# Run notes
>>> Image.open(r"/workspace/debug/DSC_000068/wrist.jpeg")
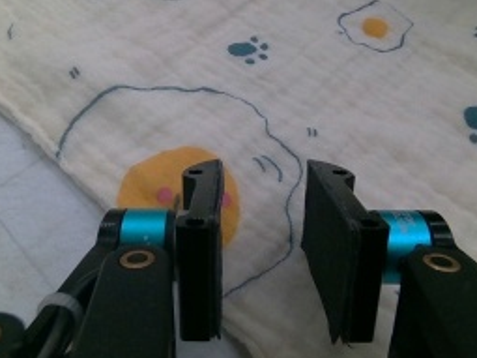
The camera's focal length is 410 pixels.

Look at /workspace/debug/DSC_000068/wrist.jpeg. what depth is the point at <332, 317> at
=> 0.080 m.
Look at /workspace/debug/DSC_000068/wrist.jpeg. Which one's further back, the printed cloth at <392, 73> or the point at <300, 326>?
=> It would be the printed cloth at <392, 73>.
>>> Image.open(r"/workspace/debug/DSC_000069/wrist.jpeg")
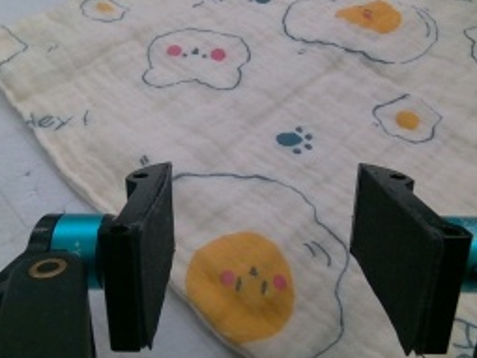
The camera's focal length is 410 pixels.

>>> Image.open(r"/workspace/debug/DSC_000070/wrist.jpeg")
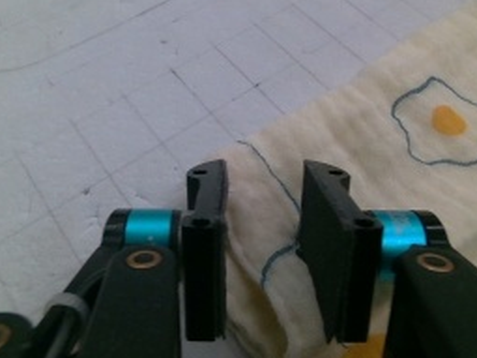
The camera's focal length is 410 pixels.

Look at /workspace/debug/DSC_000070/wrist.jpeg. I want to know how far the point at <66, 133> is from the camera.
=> Approximately 0.131 m.
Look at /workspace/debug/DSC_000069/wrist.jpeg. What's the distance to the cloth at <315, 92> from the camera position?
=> About 0.194 m.
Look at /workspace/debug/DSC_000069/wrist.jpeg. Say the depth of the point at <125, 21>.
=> I'd say 0.226 m.
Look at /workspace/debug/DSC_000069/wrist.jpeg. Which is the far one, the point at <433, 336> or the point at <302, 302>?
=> The point at <302, 302>.
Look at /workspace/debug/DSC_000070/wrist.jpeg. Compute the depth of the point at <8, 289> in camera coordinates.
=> About 0.107 m.
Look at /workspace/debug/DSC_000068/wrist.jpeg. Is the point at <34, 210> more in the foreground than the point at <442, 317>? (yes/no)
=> No
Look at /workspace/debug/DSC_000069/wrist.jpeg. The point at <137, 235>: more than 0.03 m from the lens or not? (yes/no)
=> Yes
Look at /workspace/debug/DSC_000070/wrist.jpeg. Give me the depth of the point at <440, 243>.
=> Depth: 0.081 m.
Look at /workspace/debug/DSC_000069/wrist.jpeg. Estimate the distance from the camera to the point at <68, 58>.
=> About 0.203 m.
